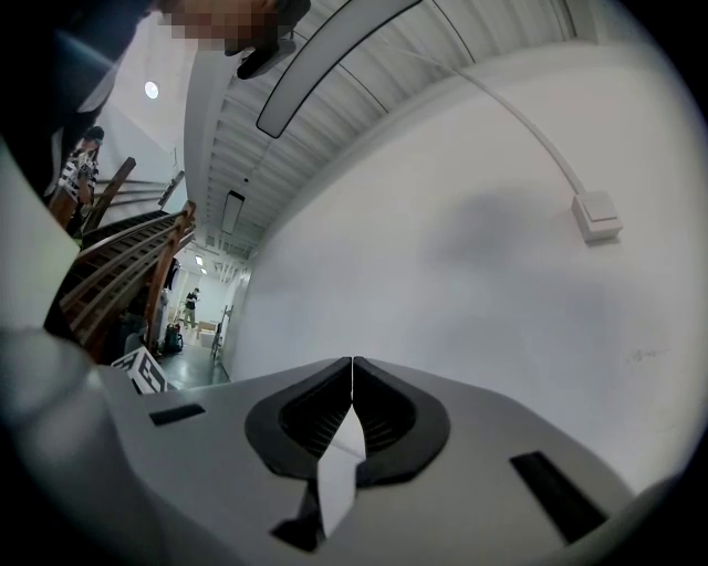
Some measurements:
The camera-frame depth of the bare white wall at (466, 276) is 33 cm.
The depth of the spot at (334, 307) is 64 cm.
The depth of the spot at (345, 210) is 79 cm.
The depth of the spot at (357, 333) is 52 cm.
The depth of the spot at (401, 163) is 59 cm.
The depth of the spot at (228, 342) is 231 cm.
